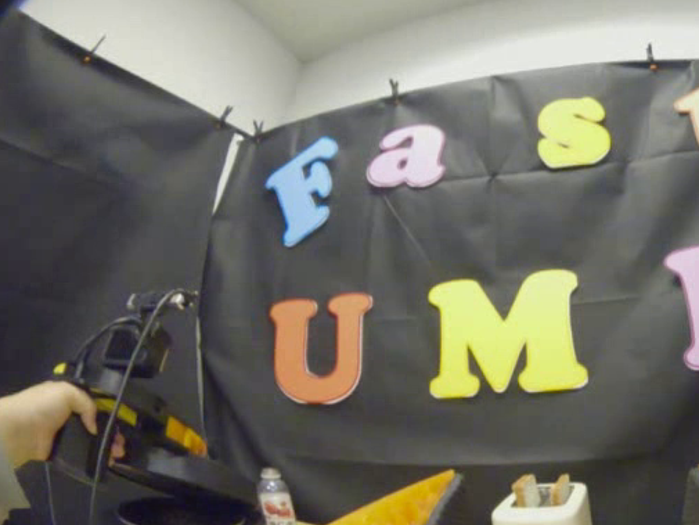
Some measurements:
**Question:** In this picture, how far from the camera is the surface at x=325, y=154?
**Answer:** 1.48 m

**Question:** distance from the surface at x=251, y=194 to the surface at x=546, y=31?
**Answer:** 1.41 m

**Question:** Which one is deeper in the image, the small bottle at x=276, y=507 or the surface at x=666, y=166?
**Answer:** the surface at x=666, y=166

**Question:** I'm wondering how far the small bottle at x=276, y=507 is from the surface at x=666, y=166.
**Answer:** 1.25 m

